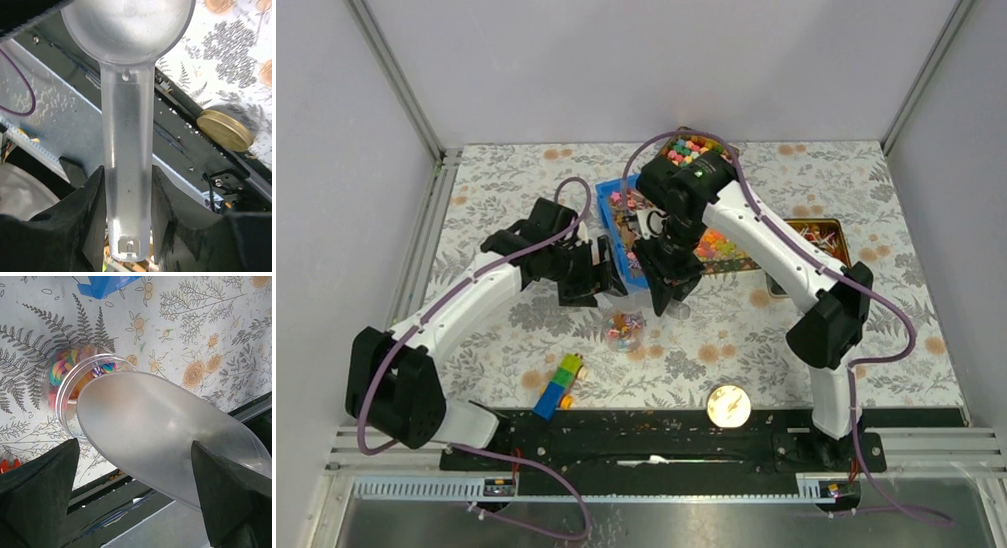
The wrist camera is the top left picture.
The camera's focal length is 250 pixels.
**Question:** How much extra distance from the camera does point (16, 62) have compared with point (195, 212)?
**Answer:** Seen from the camera, point (16, 62) lies further off than point (195, 212) by about 39.2 cm.

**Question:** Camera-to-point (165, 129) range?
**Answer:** Point (165, 129) lies at roughly 42.6 cm from the camera.

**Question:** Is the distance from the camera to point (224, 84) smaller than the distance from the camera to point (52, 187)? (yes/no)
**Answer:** Yes

